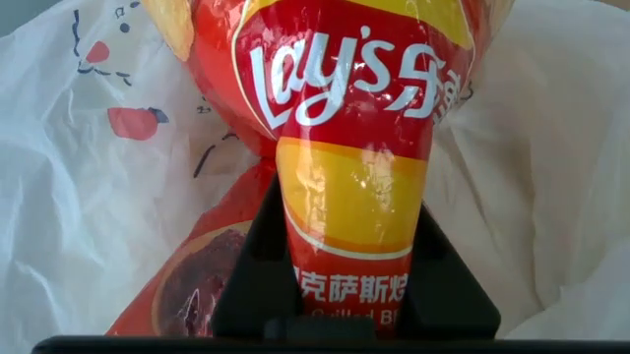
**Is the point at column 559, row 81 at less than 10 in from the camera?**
yes

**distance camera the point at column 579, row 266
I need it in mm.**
Somewhere near 152 mm.

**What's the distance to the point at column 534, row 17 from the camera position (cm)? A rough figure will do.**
Depth: 20 cm.

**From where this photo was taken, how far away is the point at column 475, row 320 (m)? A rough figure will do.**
The depth is 0.06 m.

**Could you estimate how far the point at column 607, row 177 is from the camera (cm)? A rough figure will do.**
It's about 16 cm away.

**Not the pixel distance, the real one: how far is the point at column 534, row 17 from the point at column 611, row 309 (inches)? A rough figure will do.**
About 7 in apart.

